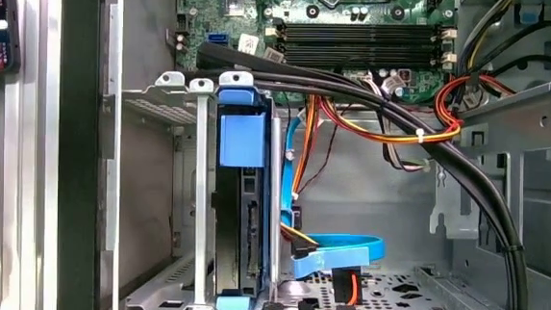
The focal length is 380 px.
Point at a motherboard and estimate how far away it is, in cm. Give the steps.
Position in the image: (344, 4)
Endpoints: (177, 18), (455, 18)
Size in pixels = 455 - 177 = 278 px
True size ~ 24.3 cm
Depth = focal length * true size / size in pixels = 380 * 24.3 / 278 = 33.2 cm
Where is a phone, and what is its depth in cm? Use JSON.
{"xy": [1, 54], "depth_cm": 34.3}
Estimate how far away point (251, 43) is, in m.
0.266
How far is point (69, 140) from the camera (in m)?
0.178
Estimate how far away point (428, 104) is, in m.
0.330
